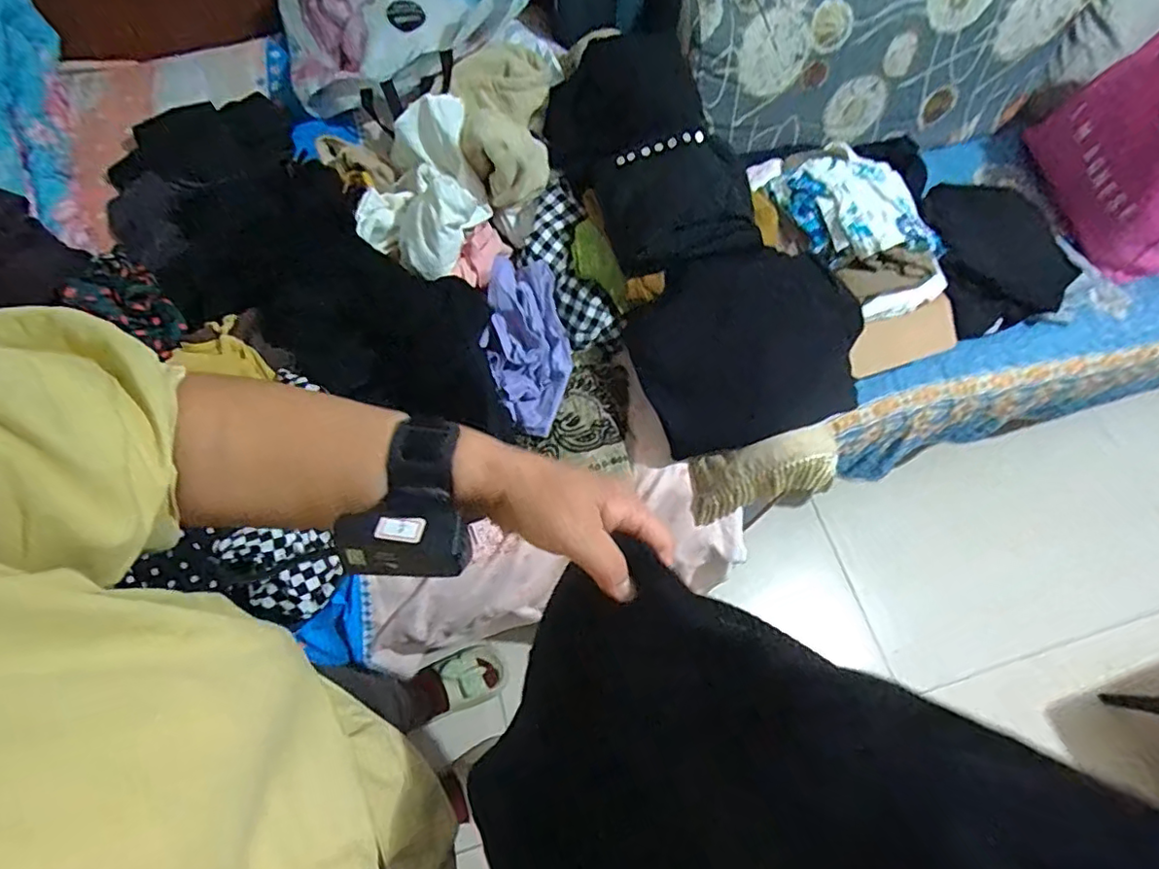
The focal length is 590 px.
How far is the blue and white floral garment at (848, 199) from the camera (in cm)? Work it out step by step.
Opposite edges: (752, 180), (944, 249)
True size ≈ 32.8 cm
Apparent size = sqrt((944 - 752)^2 + (249 - 180)^2) = 204 px
Distance from the camera = focal length * true size / apparent size = 590 * 32.8 / 204 = 94.9 cm
